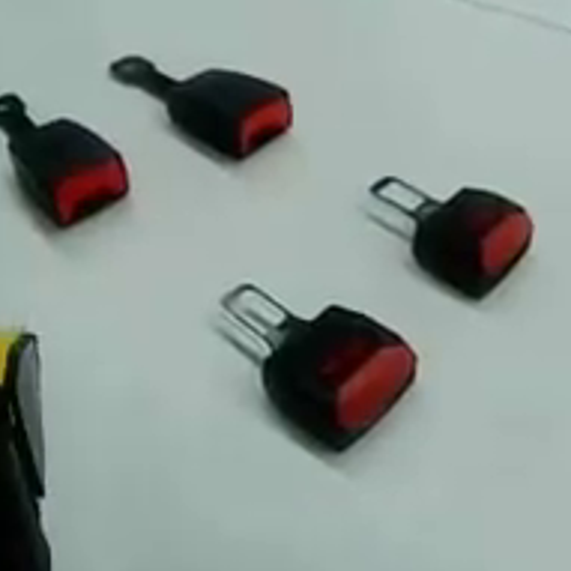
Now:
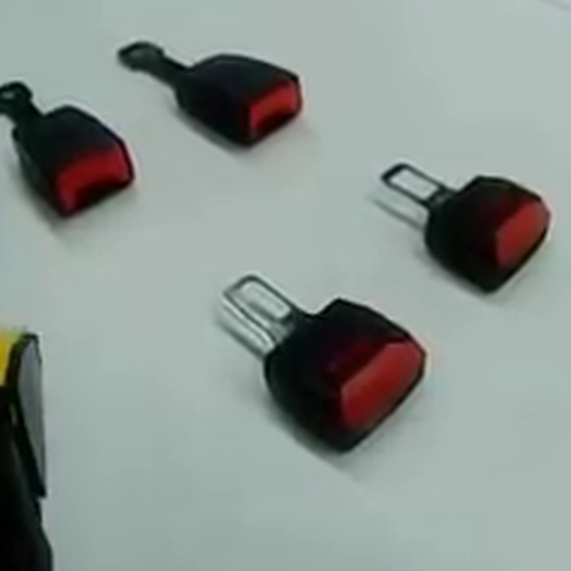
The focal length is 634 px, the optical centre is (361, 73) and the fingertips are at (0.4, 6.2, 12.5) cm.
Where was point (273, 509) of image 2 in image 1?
[270, 510]
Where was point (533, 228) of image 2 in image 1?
[517, 238]
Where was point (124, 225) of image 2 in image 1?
[119, 236]
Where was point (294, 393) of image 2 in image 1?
[291, 396]
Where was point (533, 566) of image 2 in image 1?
[526, 562]
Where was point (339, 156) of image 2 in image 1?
[327, 170]
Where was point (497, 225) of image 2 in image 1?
[483, 235]
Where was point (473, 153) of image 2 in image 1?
[459, 166]
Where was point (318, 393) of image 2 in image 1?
[315, 395]
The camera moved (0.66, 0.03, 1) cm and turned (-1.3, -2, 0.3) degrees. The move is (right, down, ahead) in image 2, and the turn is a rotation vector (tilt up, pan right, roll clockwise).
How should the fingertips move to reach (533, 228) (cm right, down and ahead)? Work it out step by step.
Match in image 1: (517, 238)
Lens distortion: small
Without the rotation = (517, 238) rotated by (1.3, 2, -0.3) degrees = (541, 223)
Shift in x = 541 - 533 = 8 px, too small to triangulate
Estimated depth ≈ 29.1 cm
Right of the camera ≈ 8.3 cm
Down from the camera ≈ 7.5 cm
From the fingertips = (right, down, depth) - fingertips = (8.3, 7.5, 29.1) - (0.4, 6.2, 12.5) = (7.9, 1.3, 16.6) cm
Between the fingers? no
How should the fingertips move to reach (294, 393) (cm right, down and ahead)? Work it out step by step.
Match in image 1: (291, 396)
Lens distortion: large, but it has little effect on this depth
Without the rotation = (291, 396) rotated by (1.3, 2, -0.3) degrees = (316, 377)
Shift in x = 316 - 294 = 22 px
Pixels from centre = 316 - 361 = -45 px
Depth = (focal length × move right - pixels from centre × move ahead) / shift = (634 × 0.66 - (-45) × 1) / 22 = (418.44 - (-45)) / 22 = 463.44 / 22 = 21.1 cm
Right of the camera ≈ -2.4 cm
Down from the camera ≈ 11.8 cm
From the fingertips = (right, down, depth) - fingertips = (-2.4, 11.8, 21.1) - (0.4, 6.2, 12.5) = (-2.8, 5.6, 8.6) cm
Between the fingers? no
